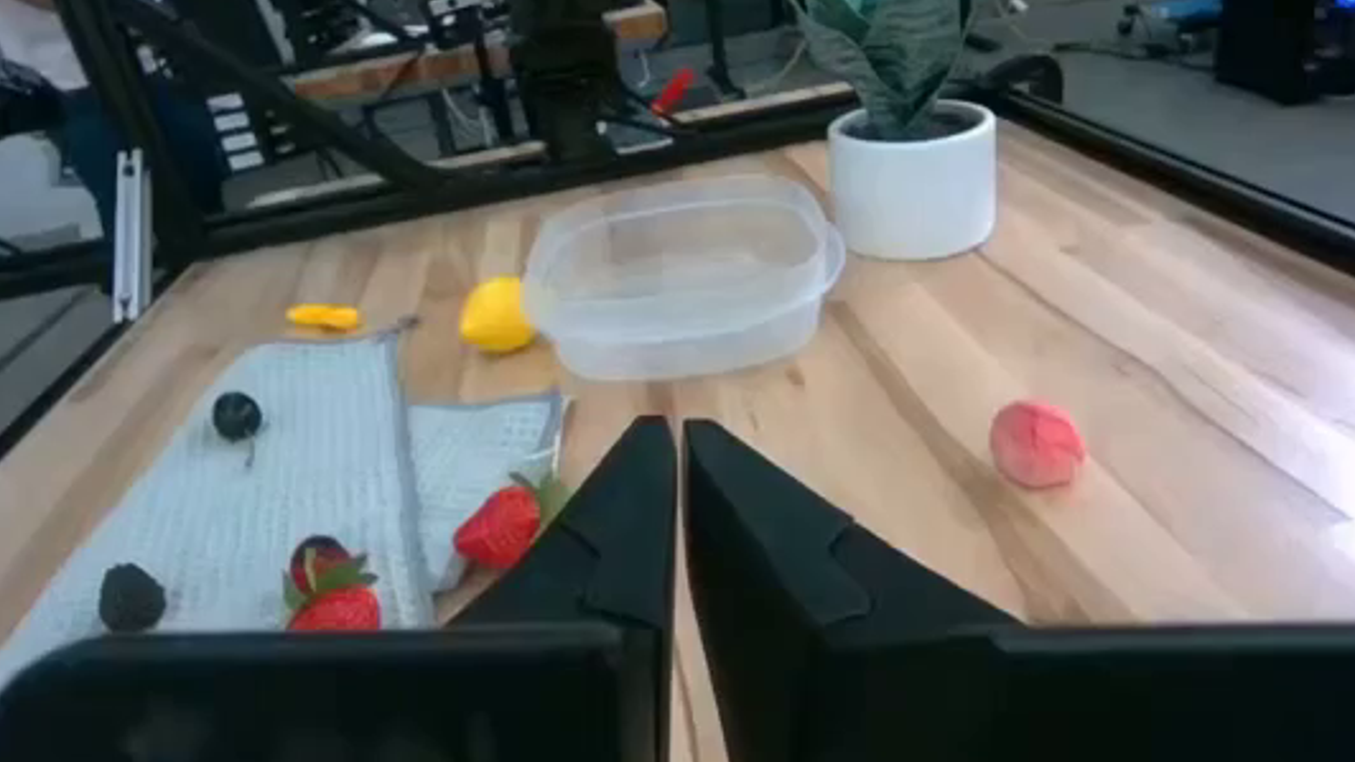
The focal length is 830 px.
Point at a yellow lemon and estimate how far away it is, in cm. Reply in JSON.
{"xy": [495, 327], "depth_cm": 45.7}
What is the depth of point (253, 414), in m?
0.435
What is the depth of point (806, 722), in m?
0.064
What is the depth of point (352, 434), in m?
0.420
